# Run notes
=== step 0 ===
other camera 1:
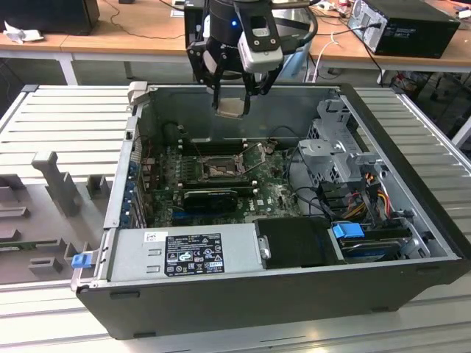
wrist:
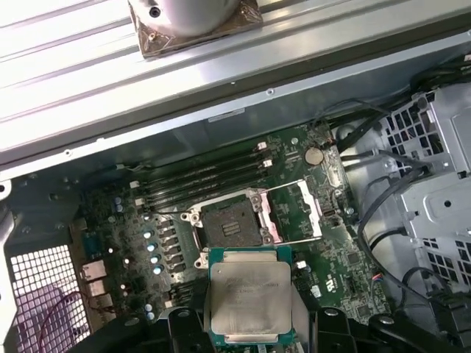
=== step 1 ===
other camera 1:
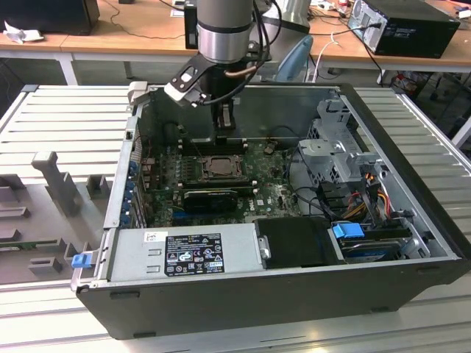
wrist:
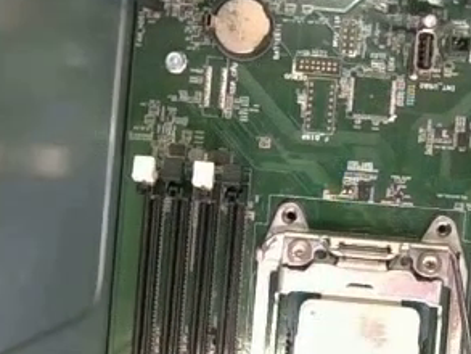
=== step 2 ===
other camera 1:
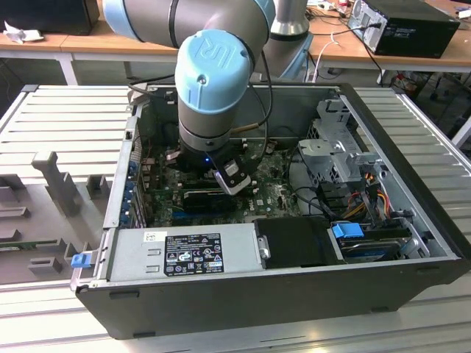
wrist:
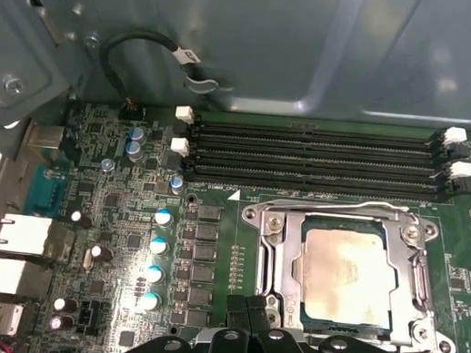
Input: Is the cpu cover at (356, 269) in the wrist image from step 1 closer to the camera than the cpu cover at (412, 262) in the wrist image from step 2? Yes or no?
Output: no
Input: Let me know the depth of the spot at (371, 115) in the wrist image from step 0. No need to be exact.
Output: 348 mm
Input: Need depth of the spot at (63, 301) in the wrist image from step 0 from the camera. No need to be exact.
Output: 264 mm
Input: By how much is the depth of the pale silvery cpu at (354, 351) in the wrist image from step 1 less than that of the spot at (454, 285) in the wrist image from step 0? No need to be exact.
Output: 80 mm
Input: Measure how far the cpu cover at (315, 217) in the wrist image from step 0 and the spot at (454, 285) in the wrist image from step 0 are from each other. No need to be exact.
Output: 155 mm
